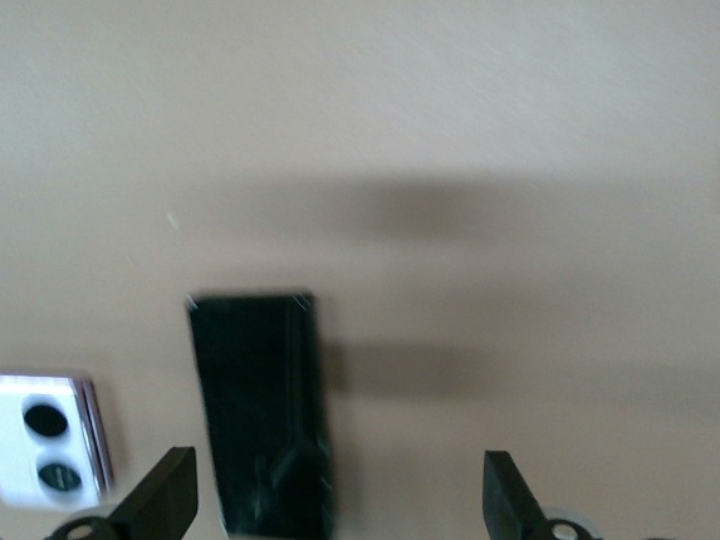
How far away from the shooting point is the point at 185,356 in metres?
0.288

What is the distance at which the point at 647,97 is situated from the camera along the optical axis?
8.08 inches

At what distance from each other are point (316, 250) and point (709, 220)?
0.185 metres

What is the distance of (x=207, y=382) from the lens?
0.913 feet

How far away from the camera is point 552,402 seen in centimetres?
25.1

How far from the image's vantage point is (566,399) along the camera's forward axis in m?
0.249

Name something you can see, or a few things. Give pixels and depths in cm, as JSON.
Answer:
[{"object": "long slim black slab phone", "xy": [264, 416], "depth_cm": 27.6}, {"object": "lavender-white phone", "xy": [42, 442], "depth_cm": 30.9}]

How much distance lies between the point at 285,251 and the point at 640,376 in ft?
0.626

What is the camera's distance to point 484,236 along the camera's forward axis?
0.772ft

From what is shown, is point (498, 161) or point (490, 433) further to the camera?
point (490, 433)

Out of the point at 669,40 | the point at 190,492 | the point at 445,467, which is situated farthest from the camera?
the point at 445,467

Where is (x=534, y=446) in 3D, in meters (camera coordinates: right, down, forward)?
(0.095, 0.096, 0.259)

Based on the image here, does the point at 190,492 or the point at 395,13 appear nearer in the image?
the point at 190,492

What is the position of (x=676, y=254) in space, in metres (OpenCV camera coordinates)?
(0.146, -0.007, 0.220)

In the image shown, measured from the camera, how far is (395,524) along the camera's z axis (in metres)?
0.291

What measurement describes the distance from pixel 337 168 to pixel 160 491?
6.39 inches

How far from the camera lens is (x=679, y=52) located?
199 millimetres

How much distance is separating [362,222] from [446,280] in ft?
0.168
